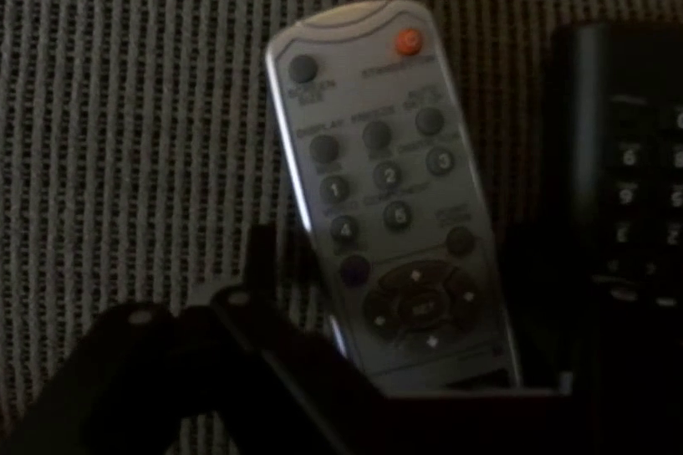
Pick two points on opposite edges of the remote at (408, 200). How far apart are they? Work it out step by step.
True size ~ 4.8 cm
Edge pixels: (304, 228), (479, 181)
Size in the image = sqrt((479 - 304)**2 + (228 - 181)**2) = 181 px
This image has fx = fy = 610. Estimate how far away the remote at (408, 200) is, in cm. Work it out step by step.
Distance = focal length * true size / size in the image = 610 * 4.8 / 181 = 16.2 cm
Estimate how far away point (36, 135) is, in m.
0.171
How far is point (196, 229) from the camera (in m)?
0.177
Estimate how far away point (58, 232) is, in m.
0.173
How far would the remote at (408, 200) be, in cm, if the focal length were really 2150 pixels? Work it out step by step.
Distance = focal length * true size / size in the image = 2150 * 4.8 / 181 = 57.0 cm
